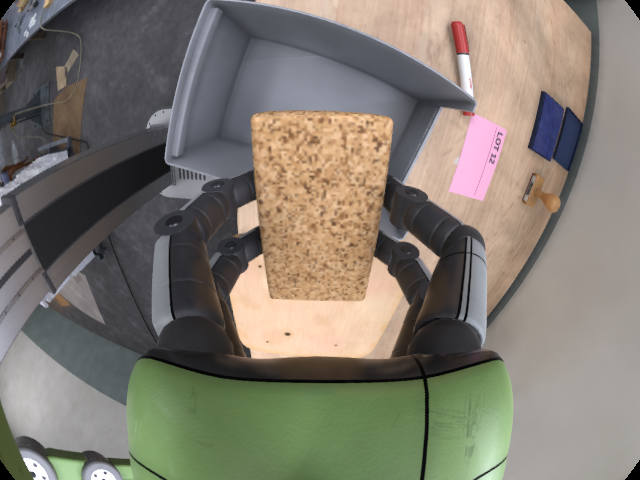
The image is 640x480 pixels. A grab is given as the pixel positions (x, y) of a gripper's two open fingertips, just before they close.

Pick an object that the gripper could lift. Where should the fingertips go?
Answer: [[545, 180], [546, 214]]

